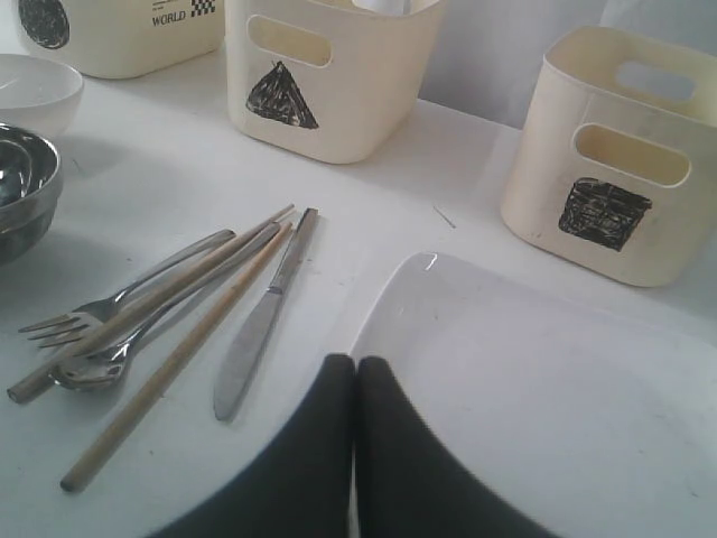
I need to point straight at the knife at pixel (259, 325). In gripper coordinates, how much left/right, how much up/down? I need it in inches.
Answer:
Left by 2.4 inches, down by 4.1 inches.
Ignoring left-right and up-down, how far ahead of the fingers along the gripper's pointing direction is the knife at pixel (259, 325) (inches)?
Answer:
8.8 inches.
